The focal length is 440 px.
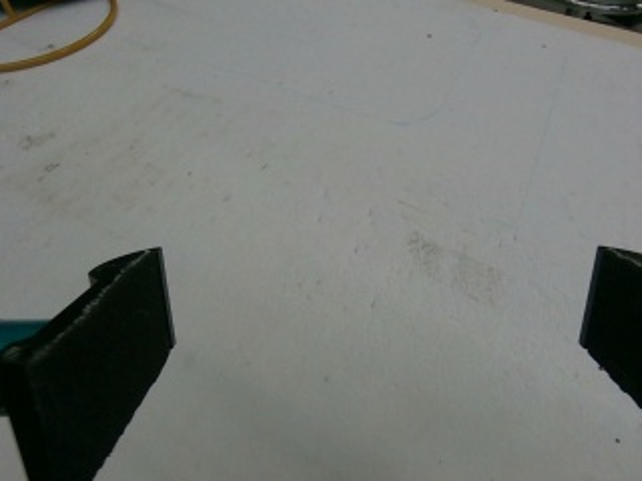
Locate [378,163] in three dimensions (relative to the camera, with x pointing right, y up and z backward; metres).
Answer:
(0.035, 0.048, -0.268)

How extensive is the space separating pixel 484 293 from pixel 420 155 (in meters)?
0.101

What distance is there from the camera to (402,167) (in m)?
0.266

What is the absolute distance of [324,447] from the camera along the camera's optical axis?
17.0cm

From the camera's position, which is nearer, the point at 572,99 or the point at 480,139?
the point at 480,139

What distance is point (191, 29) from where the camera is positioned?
0.363 m

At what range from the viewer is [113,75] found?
321mm

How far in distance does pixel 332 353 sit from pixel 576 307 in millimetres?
122

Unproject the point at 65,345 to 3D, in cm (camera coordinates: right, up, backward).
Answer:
(-3.6, -1.5, -6.1)

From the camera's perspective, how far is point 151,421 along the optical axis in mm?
175

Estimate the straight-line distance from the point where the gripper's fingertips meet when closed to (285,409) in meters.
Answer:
0.095

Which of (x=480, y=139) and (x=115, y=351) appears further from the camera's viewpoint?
(x=480, y=139)

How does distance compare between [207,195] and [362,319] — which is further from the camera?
[207,195]

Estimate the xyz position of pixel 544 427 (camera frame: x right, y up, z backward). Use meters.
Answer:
(0.091, -0.077, -0.175)

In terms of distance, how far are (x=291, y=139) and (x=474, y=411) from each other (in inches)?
7.41

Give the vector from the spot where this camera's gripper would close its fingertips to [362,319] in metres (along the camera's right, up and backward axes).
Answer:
(0.009, -0.031, -0.092)

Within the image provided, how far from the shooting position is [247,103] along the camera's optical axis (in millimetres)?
302

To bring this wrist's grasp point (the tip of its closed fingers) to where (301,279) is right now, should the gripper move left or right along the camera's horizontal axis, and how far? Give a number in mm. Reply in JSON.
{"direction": "left", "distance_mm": 20}

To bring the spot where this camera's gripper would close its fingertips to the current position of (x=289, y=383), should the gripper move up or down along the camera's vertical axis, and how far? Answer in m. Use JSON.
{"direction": "down", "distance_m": 0.055}

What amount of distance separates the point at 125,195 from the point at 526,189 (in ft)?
0.767

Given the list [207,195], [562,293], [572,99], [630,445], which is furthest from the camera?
[572,99]

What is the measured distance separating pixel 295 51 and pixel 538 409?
0.975ft

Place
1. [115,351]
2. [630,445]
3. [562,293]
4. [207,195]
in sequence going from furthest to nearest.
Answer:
[207,195] > [562,293] > [630,445] > [115,351]

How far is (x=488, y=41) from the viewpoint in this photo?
1.180 feet

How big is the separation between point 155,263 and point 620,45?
42.9 centimetres

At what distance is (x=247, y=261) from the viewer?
8.77 inches

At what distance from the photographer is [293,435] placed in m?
0.173
